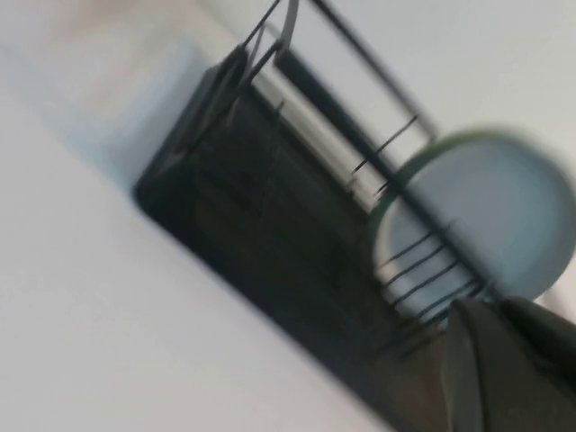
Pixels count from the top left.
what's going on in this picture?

a tilted, blurry view of a black dish rack on a white surface, with a pale, green-rimmed plate standing in it.

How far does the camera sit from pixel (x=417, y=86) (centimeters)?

73 centimetres.

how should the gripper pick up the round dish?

pinch it gently by the rim and lift straight out

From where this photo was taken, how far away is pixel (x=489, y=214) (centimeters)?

53 centimetres.

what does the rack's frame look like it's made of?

black metal, probably wire

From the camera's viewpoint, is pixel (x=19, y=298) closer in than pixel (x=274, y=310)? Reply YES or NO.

YES.

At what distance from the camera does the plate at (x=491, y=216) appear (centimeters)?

53 centimetres.

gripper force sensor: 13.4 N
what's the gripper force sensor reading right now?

the gripper force sensor reads 13.4 N.

